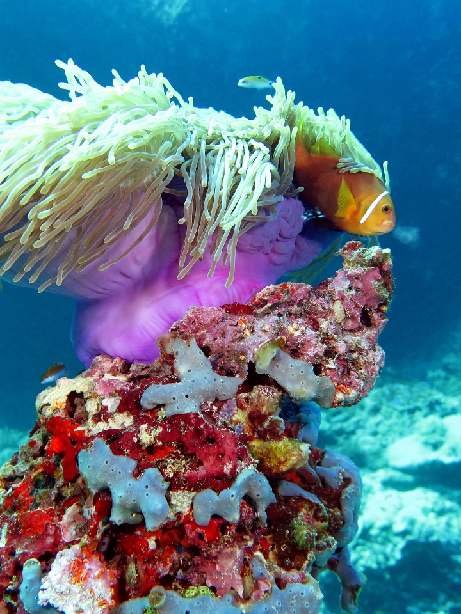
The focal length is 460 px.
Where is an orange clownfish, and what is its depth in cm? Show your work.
Location: (342, 192)
Endpoints: (294, 151), (389, 231)
Span in pixels = √((389 - 294)² + (231 - 151)²) = 124 px
True span ≈ 7.8 cm
Depth = focal length × true span / span in pixels = 460 × 7.8 / 124 = 28.9 cm
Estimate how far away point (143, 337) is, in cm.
28.1
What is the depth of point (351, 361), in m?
0.24
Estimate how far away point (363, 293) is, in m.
0.26
